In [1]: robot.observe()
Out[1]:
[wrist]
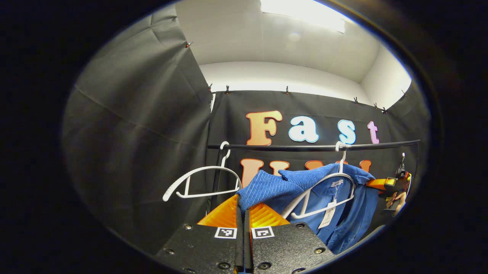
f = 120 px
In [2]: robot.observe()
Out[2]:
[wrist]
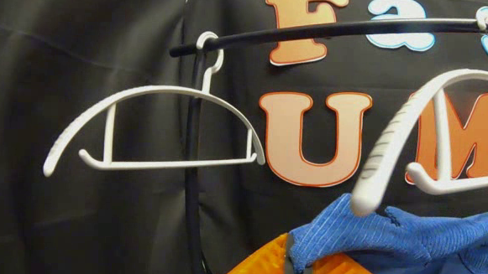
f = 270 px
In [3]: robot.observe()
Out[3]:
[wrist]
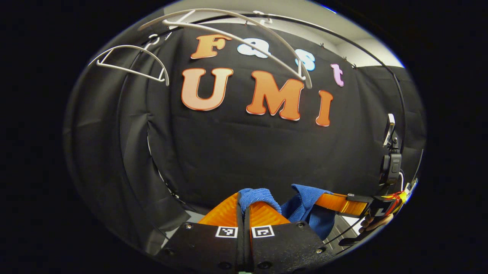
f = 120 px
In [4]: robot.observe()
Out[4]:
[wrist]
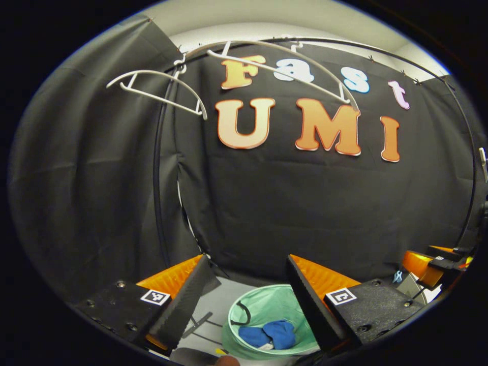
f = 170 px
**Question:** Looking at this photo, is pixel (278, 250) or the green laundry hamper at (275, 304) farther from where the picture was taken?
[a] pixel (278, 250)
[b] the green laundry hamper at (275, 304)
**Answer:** [a]

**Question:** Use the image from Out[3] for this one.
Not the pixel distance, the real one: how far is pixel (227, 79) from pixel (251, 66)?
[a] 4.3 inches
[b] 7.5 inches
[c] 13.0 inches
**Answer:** [b]

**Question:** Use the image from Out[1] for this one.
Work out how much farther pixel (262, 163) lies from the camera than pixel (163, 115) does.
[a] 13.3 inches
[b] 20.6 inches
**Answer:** [a]

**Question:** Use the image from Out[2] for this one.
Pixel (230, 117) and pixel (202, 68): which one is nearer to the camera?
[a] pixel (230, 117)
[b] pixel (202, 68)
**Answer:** [b]

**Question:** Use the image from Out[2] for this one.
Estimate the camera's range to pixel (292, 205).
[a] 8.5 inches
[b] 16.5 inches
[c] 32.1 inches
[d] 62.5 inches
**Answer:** [c]

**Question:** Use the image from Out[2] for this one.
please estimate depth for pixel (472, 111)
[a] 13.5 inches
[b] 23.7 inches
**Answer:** [b]

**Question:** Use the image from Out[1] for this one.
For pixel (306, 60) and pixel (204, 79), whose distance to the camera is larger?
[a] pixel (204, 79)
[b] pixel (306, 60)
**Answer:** [b]

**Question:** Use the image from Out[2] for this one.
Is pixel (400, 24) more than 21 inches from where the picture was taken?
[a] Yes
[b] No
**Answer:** [b]

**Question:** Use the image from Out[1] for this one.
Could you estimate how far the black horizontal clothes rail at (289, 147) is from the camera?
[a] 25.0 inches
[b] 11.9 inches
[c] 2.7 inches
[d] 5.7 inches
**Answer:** [b]

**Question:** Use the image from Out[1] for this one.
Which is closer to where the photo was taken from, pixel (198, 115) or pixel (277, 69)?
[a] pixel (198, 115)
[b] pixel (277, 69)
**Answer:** [a]

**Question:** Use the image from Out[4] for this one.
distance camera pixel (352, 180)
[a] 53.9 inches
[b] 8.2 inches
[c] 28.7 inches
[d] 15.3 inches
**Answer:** [c]

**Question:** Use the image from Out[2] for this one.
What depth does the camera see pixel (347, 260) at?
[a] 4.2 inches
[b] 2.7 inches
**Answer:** [a]

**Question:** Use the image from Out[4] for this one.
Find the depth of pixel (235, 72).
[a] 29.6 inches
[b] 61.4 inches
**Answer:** [a]

